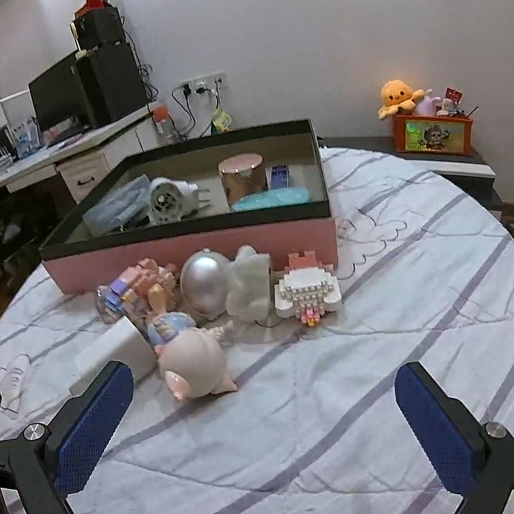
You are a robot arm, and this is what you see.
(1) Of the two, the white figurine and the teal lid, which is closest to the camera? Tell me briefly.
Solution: The white figurine is closest.
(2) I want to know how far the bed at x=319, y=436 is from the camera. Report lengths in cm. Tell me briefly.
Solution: It's roughly 14.7 cm from the lens.
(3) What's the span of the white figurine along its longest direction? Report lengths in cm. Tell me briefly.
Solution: My estimate is 5.2 cm.
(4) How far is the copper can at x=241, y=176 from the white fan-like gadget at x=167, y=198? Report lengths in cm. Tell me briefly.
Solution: Straight line: 8.4 cm.
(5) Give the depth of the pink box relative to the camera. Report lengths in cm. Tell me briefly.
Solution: Looks like 24.0 cm.
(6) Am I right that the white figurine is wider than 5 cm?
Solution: No.
